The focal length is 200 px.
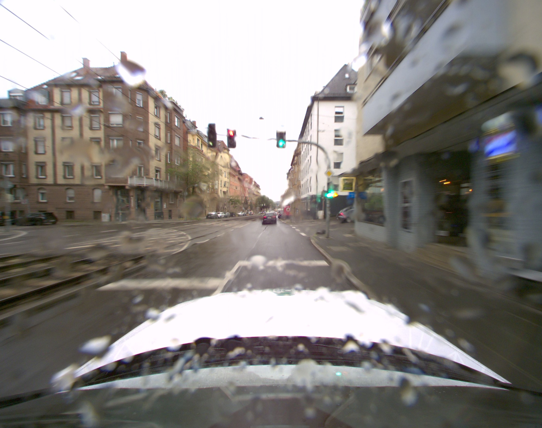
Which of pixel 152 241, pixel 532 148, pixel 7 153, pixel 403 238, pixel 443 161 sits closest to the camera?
pixel 532 148

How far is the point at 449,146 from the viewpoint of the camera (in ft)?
18.8

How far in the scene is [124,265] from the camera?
19.4ft

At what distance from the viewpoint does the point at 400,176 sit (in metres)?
7.31

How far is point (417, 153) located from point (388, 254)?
131 inches

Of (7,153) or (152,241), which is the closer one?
(152,241)

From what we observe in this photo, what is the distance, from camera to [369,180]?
11.3 m

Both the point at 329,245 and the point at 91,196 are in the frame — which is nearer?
the point at 329,245

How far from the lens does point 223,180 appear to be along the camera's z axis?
65.7 m

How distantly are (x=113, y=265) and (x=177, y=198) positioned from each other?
111 ft

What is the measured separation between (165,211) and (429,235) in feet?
115

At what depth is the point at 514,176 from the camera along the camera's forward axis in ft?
11.1

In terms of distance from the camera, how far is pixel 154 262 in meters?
6.42

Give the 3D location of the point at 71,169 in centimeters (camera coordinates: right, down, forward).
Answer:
(-2970, -627, 2962)

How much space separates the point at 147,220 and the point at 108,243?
21.1m

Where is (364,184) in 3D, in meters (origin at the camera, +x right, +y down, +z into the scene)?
(4.75, -1.47, 10.67)

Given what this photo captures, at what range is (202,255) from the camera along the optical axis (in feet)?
23.9

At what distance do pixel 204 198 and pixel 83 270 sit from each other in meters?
45.3

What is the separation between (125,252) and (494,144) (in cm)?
1036

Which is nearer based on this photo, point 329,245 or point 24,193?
point 329,245

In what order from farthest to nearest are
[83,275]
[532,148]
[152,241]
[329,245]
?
[152,241] > [329,245] > [83,275] > [532,148]

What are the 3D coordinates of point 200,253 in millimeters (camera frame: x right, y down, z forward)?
(-2800, 1506, 7638)

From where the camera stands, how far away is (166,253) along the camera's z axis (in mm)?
7568
